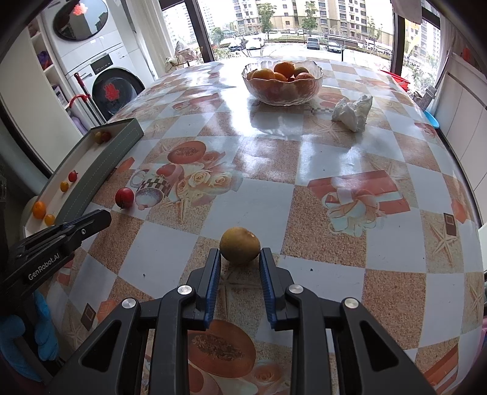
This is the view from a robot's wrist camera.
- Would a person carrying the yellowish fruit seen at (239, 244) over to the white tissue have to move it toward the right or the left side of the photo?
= right
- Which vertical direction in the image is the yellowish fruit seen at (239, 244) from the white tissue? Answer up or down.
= down
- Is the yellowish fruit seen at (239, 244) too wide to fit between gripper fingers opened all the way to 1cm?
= yes
